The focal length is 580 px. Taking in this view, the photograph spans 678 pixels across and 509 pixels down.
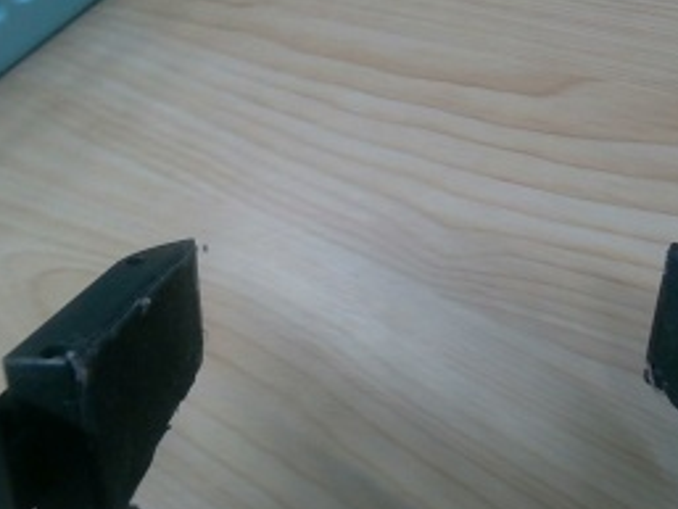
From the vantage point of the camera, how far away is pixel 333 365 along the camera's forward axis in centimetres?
12.9

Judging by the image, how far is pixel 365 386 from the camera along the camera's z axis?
125mm

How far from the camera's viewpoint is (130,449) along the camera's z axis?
7.4 cm

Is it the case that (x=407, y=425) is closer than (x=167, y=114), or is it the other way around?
(x=407, y=425)

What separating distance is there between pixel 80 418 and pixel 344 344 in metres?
0.074

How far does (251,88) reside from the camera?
19.6 cm

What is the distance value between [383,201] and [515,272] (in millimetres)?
41

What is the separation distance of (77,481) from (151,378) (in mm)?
16

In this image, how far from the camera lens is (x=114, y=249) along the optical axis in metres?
0.165

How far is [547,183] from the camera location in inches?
5.77

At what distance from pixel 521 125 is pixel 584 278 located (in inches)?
2.09

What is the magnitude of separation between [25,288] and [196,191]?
0.054 metres

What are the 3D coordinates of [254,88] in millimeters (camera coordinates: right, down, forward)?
(-28, -57, 196)

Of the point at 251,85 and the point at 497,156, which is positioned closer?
the point at 497,156

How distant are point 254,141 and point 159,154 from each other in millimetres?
32

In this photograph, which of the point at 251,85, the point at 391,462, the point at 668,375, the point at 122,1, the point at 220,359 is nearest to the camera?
the point at 668,375

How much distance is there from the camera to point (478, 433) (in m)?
0.114

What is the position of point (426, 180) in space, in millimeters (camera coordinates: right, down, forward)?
(24, -20, 156)

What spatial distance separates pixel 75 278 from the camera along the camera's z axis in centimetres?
16.1

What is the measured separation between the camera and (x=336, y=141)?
17.2 cm

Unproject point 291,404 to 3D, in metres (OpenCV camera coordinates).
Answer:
(-0.010, 0.033, 0.126)

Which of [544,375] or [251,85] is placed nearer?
[544,375]

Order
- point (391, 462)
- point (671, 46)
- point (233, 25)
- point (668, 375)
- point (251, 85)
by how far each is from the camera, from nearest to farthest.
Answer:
1. point (668, 375)
2. point (391, 462)
3. point (671, 46)
4. point (251, 85)
5. point (233, 25)
